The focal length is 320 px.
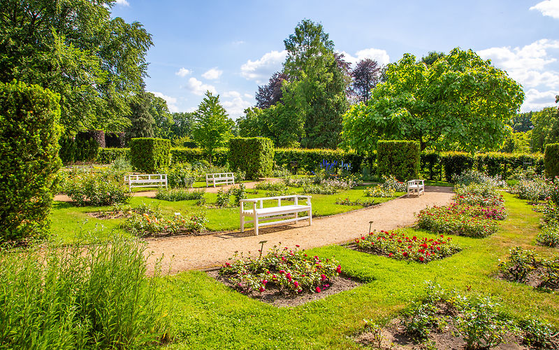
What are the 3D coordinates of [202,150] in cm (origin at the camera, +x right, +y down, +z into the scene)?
(-643, -203, 2700)

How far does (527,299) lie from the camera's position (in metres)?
3.88

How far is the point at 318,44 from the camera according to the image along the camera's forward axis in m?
36.9

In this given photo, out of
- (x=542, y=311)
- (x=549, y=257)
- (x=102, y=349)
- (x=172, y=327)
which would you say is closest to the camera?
(x=102, y=349)

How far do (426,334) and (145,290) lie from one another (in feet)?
8.85

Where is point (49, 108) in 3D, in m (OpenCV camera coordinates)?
(-4.24, -1.23, 5.93)

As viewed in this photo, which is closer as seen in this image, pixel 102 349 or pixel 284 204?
pixel 102 349

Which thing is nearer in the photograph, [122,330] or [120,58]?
[122,330]

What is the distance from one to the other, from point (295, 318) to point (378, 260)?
2.45 meters

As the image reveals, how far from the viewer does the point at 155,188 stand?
1571 centimetres

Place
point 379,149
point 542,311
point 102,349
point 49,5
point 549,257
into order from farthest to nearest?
point 49,5
point 379,149
point 549,257
point 542,311
point 102,349

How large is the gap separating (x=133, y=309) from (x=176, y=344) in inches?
22.3

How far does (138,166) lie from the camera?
20125 mm

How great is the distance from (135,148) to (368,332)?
1949cm

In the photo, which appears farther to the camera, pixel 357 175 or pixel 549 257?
pixel 357 175

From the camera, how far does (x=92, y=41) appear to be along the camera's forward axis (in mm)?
24469

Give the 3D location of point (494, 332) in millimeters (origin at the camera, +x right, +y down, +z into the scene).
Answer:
(1989, 1459, 2975)

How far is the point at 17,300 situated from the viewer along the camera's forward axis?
2.20 m

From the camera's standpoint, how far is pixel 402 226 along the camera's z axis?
26.3ft

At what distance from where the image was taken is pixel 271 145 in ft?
69.7

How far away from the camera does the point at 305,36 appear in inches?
1473

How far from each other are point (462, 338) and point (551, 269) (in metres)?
2.44

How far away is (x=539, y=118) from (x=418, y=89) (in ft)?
115
